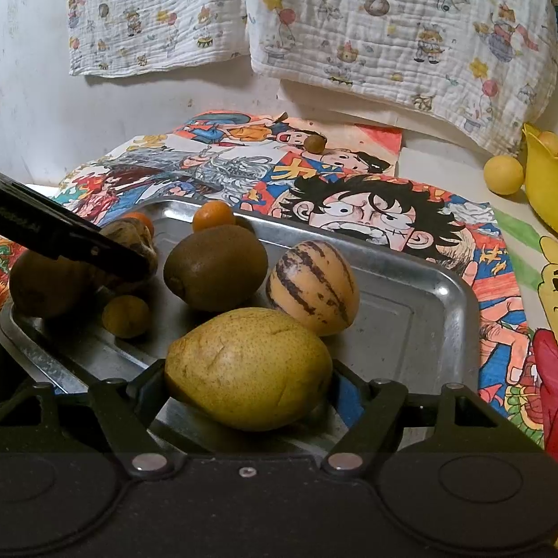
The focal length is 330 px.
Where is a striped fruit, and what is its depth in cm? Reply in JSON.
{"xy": [312, 285], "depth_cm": 16.4}
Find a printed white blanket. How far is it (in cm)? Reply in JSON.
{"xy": [463, 51], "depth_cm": 29.5}
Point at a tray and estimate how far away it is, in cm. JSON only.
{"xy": [414, 333], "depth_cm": 19.1}
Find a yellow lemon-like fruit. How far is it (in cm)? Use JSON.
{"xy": [503, 170], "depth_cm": 32.1}
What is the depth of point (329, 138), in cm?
47.8
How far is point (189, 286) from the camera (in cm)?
19.0
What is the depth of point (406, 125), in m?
0.428
